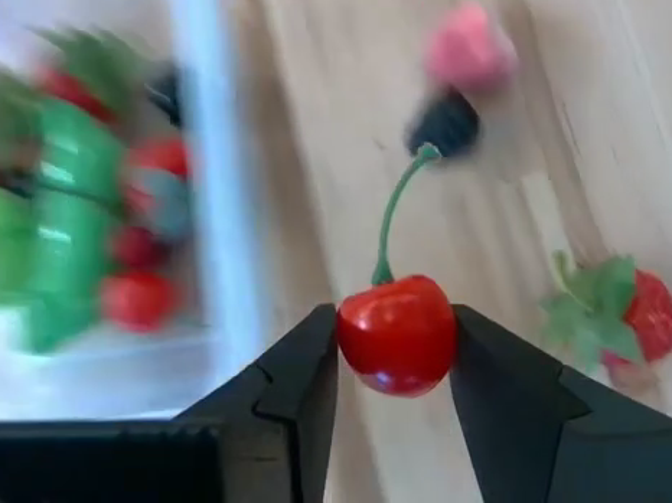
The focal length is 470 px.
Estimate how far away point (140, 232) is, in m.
0.17
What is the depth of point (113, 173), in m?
0.17
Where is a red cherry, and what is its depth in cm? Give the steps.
Position in the image: (139, 293)
Edge pixels: (138, 271), (138, 332)
Size in the image = 332 - 271 = 61 px
Physical size ≈ 2.3 cm
Distance = focal length * physical size / size in the image = 470 * 2.3 / 61 = 17.7 cm
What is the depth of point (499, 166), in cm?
16.8
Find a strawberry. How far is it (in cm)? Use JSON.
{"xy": [612, 306], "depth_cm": 14.7}
